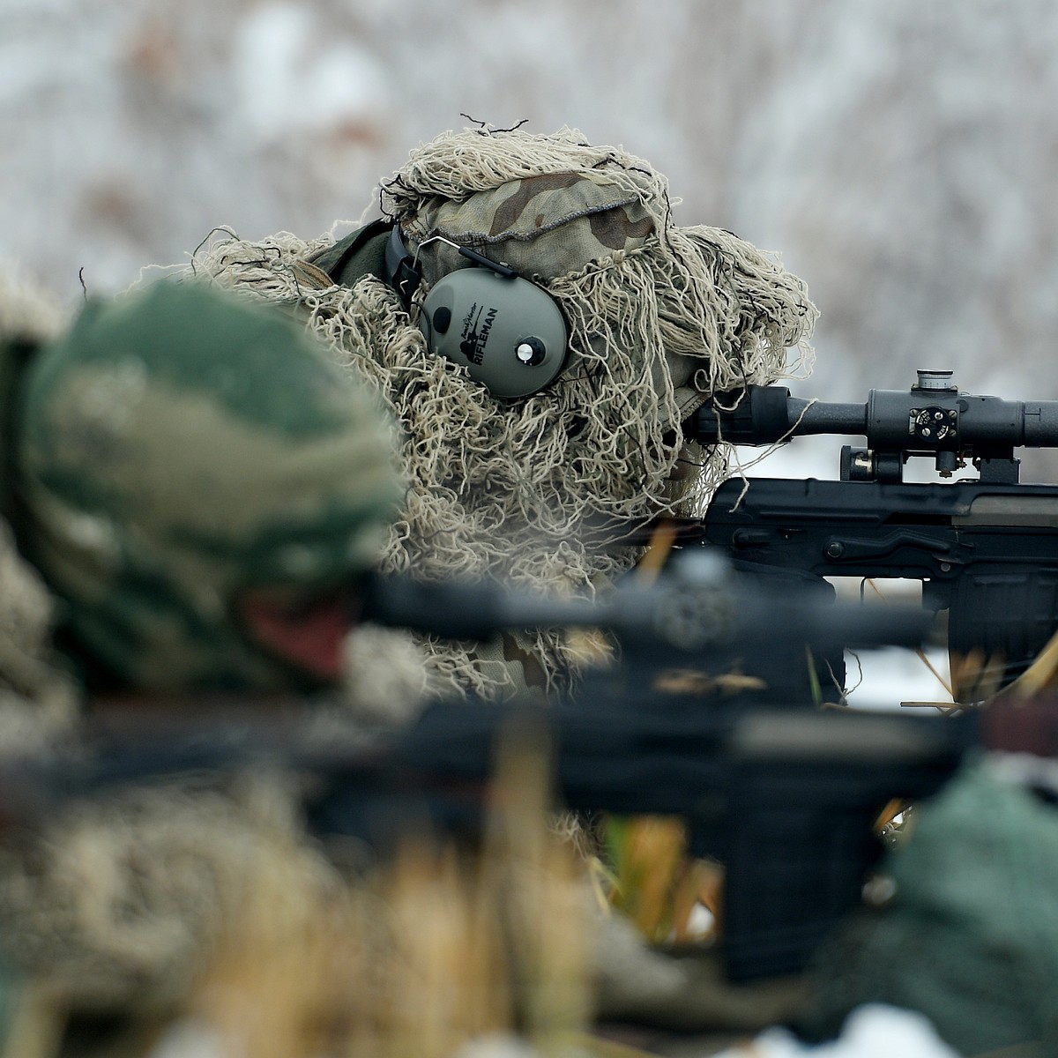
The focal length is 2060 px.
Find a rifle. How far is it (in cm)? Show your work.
Position in the image: (599, 747)
Endpoints: (0, 769), (956, 762)
Apparent size = √((956 − 0)² + (769 − 762)²) = 956 px
Actual size ≈ 59.0 cm
Distance = focal length × actual size / apparent size = 2060 × 59.0 / 956 = 127.1 cm
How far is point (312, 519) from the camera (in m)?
1.18
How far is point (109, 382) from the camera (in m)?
1.17
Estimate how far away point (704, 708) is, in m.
1.26
